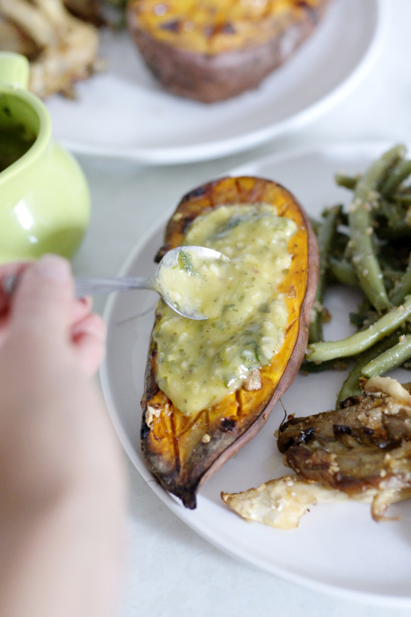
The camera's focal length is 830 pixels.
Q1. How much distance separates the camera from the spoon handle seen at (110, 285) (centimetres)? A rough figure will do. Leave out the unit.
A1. 34

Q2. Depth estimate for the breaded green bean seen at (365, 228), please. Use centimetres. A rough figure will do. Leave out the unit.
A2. 41

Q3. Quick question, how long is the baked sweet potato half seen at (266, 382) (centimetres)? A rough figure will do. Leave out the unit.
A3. 14

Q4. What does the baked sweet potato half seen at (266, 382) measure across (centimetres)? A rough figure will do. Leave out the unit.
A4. 6

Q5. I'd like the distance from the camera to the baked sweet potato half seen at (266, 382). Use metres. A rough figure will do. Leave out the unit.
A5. 0.35

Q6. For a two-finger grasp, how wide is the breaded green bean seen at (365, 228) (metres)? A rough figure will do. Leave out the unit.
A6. 0.01

